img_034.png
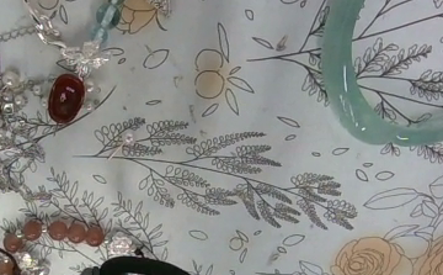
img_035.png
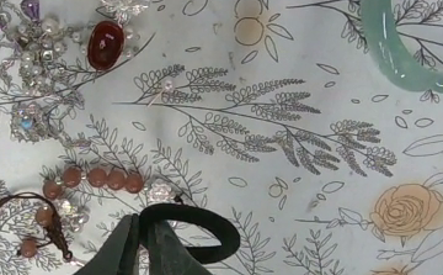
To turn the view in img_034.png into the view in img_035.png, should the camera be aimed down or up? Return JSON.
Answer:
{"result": "down"}
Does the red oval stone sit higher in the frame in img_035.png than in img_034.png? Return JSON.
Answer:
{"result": "yes"}
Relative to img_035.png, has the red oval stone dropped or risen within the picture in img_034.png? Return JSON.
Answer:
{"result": "dropped"}
